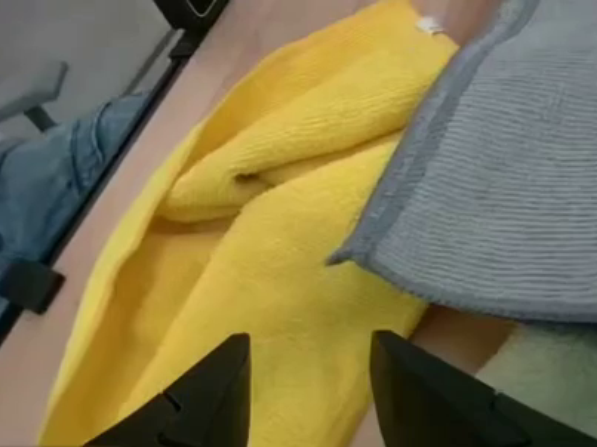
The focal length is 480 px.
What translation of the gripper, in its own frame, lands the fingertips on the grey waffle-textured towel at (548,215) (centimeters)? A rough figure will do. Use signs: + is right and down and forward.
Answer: (+7, -2, +3)
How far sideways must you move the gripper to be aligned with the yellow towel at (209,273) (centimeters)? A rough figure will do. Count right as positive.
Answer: -3
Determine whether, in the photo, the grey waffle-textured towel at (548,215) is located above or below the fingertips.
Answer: above
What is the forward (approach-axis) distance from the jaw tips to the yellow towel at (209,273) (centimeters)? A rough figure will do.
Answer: 7
